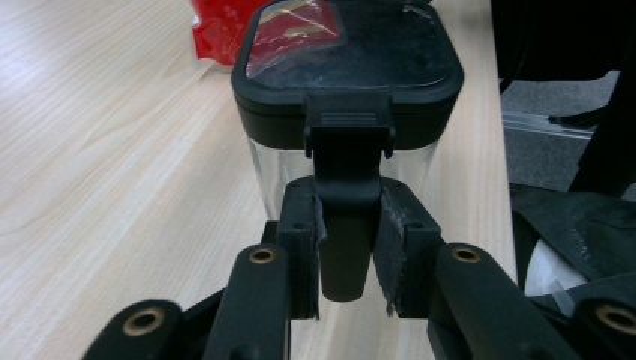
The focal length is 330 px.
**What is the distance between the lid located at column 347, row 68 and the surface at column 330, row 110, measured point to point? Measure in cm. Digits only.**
1.6

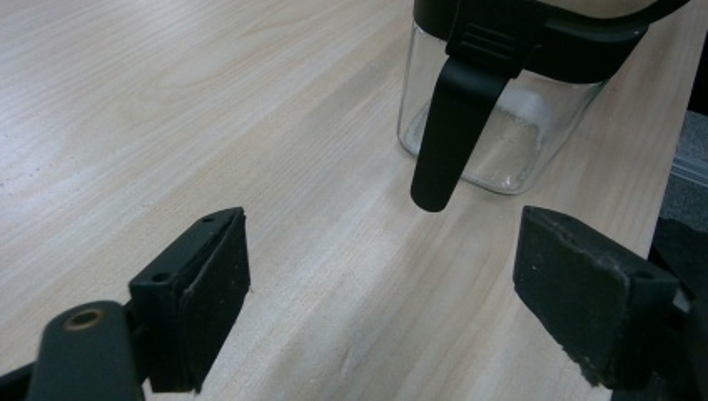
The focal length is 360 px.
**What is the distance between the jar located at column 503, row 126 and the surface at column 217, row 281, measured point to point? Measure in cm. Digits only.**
11.8

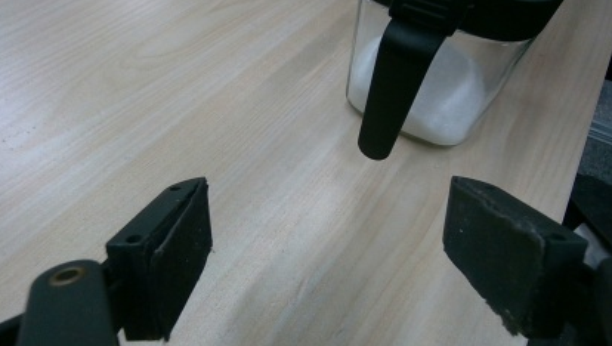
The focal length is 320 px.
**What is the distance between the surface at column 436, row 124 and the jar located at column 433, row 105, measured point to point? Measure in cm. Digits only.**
1.2

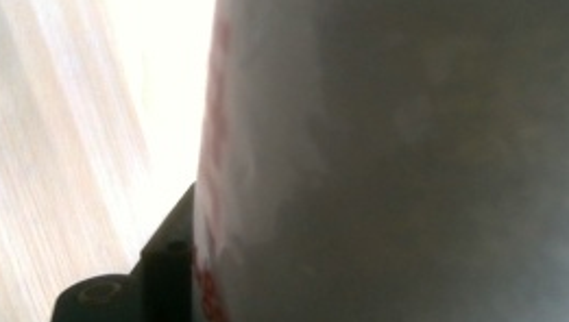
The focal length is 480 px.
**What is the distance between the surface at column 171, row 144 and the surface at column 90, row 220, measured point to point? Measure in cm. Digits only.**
7.9

